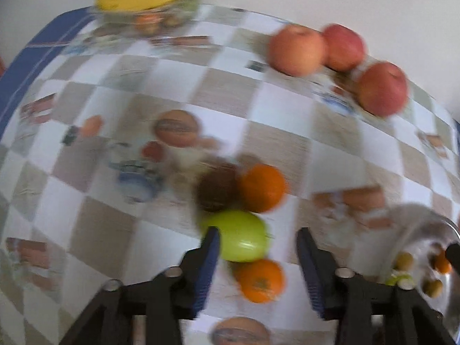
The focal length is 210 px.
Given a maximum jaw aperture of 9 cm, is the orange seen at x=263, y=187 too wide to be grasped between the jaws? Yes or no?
no
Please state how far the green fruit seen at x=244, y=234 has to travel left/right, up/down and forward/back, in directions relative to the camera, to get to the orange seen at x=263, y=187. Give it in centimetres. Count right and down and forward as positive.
(+1, -3, +2)
